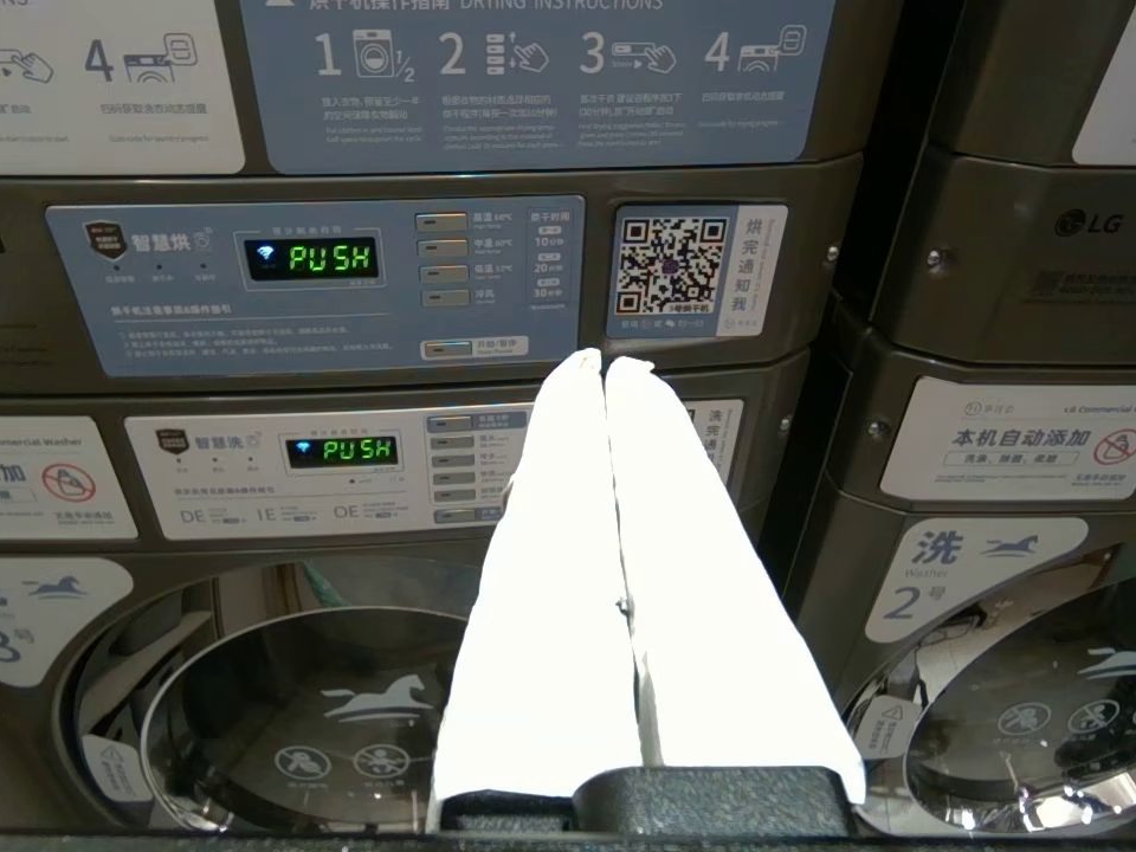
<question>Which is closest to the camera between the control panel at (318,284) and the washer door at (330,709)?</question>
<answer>The control panel, by the look of it.</answer>
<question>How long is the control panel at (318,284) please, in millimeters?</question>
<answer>It's 281 mm long.</answer>
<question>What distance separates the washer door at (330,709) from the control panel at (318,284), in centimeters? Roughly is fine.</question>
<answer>Around 43 cm, point to point.</answer>
